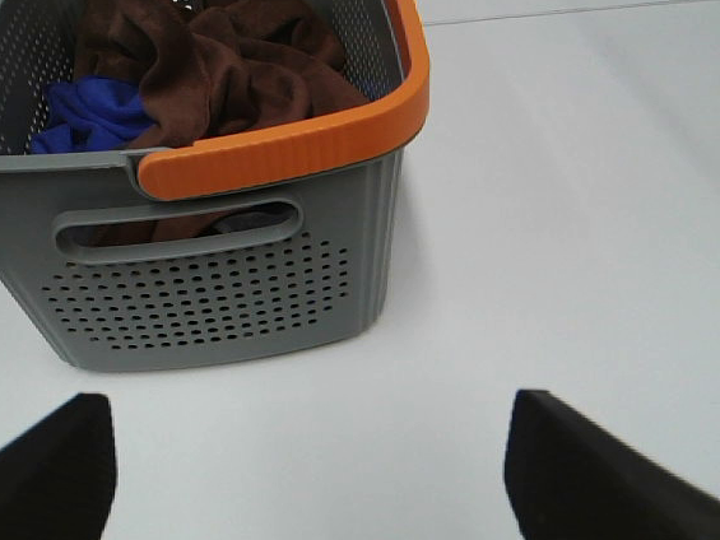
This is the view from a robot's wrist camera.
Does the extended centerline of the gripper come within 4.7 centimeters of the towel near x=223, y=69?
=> No.
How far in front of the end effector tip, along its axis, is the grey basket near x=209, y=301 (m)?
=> 0.231
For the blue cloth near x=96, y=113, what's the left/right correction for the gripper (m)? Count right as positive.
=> -0.152
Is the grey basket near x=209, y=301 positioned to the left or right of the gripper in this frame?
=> left
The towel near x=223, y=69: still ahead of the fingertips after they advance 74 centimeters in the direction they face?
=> No.
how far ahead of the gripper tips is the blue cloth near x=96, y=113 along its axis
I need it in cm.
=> 37.7
